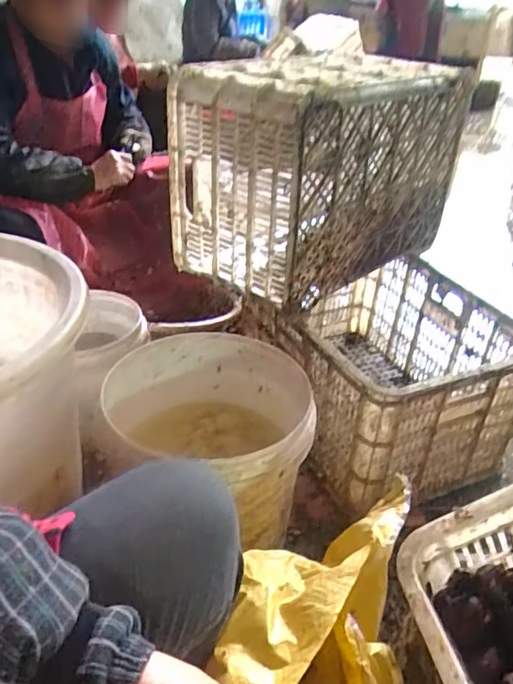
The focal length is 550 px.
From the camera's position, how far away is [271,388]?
36.44 inches

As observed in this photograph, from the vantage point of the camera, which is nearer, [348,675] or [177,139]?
[348,675]

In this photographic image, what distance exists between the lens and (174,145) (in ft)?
3.426

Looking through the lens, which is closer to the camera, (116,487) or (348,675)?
(116,487)

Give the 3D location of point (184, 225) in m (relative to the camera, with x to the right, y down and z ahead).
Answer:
(-0.147, -0.237, 1.113)

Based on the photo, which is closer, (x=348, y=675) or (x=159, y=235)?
(x=348, y=675)

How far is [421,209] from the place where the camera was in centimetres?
119.8

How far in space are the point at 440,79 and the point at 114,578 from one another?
40.05 inches

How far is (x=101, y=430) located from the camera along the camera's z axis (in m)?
1.063

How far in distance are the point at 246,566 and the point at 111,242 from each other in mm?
1093

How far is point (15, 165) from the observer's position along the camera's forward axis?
4.007 feet

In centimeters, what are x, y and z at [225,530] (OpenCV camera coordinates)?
(-2.7, 16.6, 48.1)

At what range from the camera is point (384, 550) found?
1.976 ft

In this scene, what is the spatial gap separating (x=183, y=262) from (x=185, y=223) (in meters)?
0.097

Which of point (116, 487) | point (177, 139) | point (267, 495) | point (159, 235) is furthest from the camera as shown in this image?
point (159, 235)

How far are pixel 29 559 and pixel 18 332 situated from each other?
0.731m

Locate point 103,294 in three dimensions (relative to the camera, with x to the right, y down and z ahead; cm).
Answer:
(-34.5, -10.8, 123.2)

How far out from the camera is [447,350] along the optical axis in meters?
1.301

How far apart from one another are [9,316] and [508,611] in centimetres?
85.7

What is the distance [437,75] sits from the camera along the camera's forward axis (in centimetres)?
102.5

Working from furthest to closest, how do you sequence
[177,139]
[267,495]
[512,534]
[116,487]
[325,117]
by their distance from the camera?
[177,139] > [325,117] > [267,495] > [512,534] > [116,487]

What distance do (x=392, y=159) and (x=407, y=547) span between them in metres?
0.750

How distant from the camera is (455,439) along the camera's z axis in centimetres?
105.0
